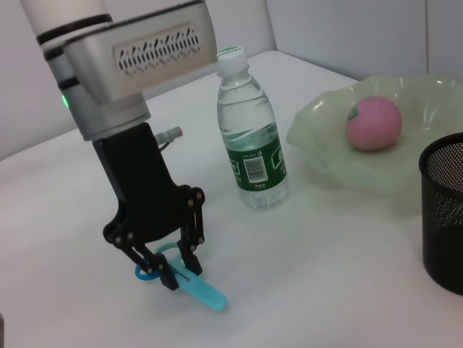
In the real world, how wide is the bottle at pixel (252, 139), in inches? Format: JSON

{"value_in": 2.3}

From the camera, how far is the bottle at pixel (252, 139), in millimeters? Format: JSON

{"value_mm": 448}

